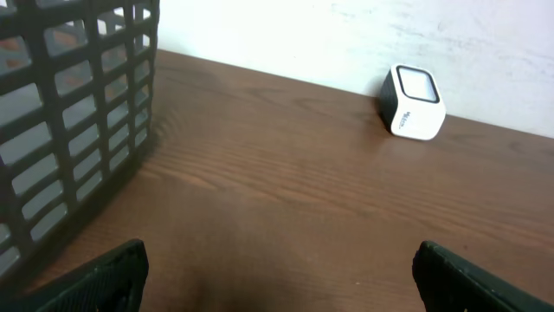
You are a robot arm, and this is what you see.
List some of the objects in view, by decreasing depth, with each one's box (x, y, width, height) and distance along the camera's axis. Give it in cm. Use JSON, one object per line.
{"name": "white cube device", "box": [379, 64, 67, 76], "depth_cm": 45.0}
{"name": "gray plastic basket", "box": [0, 0, 159, 290], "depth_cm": 16.7}

